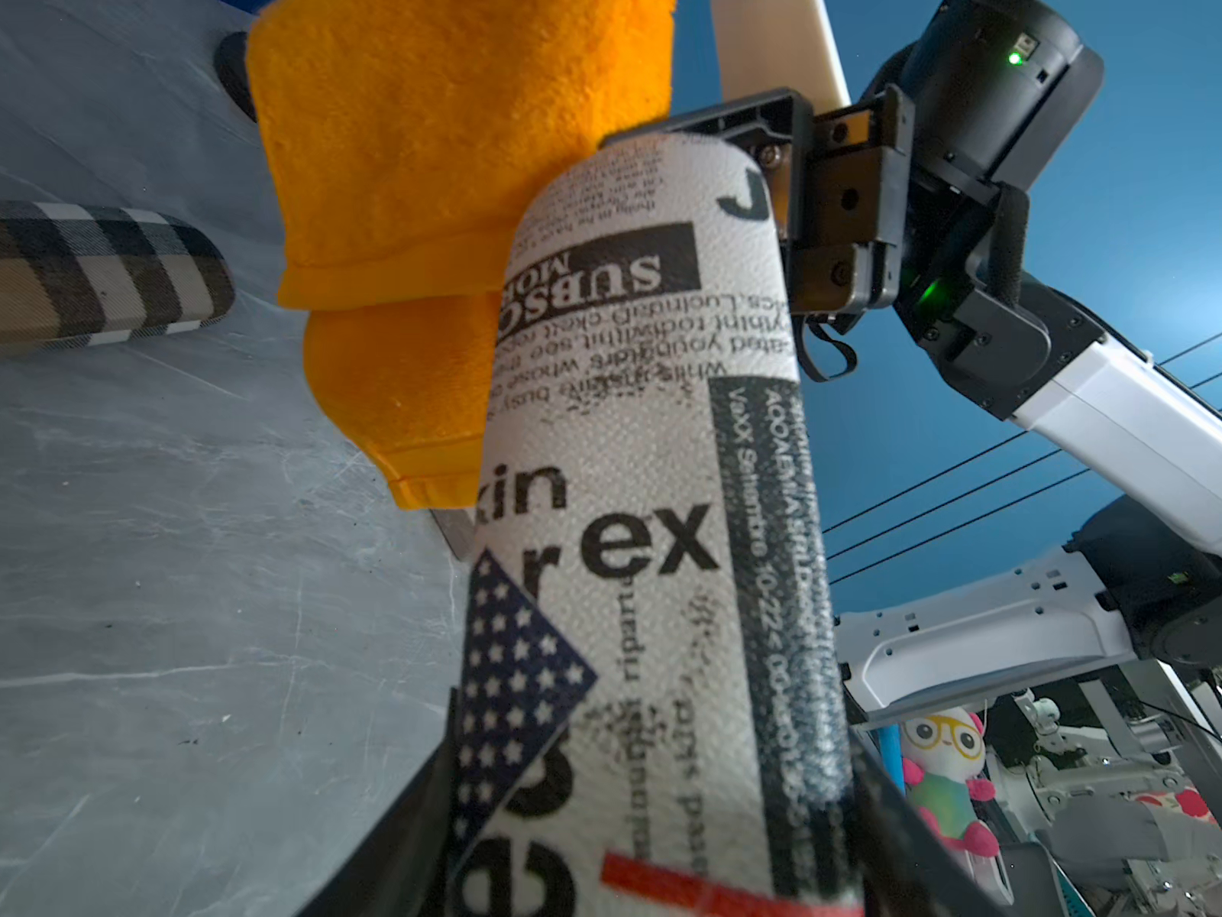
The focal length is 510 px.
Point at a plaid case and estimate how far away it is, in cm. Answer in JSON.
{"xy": [79, 270], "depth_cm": 24.2}
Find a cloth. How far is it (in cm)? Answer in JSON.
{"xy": [428, 159], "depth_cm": 13.6}
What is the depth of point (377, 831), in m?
0.07
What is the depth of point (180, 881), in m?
0.20
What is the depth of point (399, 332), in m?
0.15
